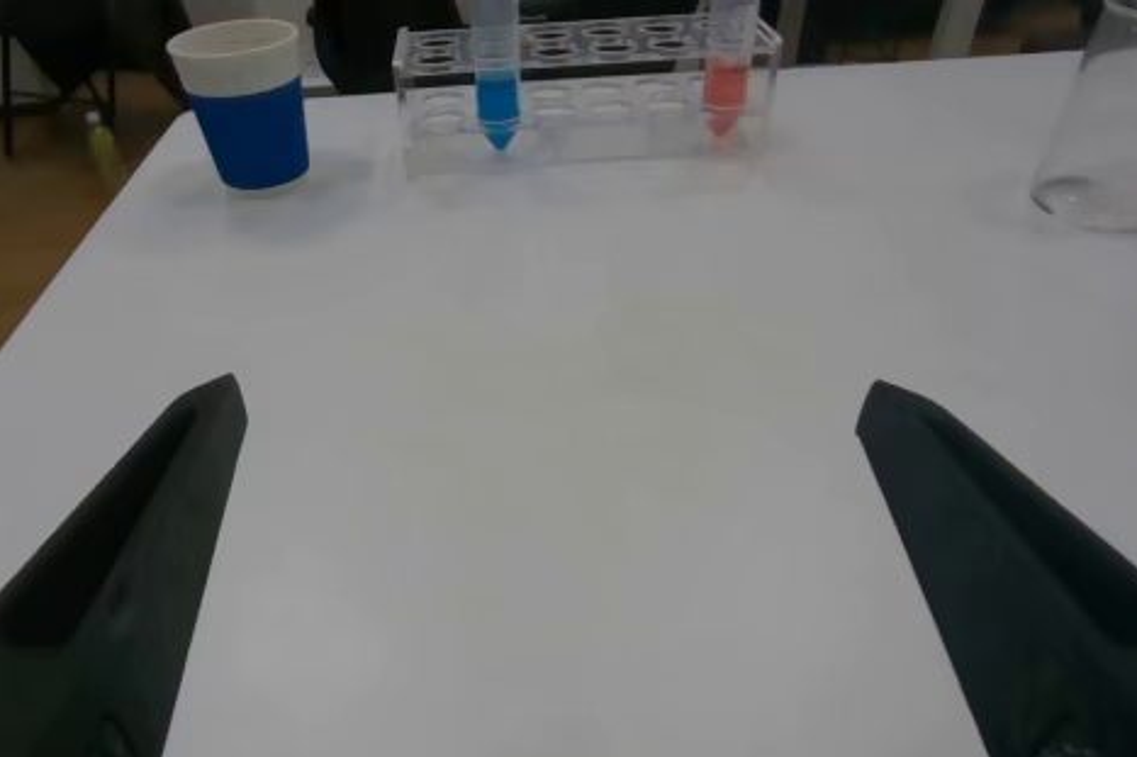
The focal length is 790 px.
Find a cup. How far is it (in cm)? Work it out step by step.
Location: (237, 57)
Opposite edges: (193, 111), (302, 102)
Size in the image = √((302 - 193)² + (111 - 102)²) = 109 px
True size ≈ 6.5 cm
Distance from the camera = focal length × true size / size in the image = 790 × 6.5 / 109 = 47.1 cm
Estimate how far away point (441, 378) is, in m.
0.359
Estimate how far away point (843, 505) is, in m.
0.292
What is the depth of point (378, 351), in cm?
37.7
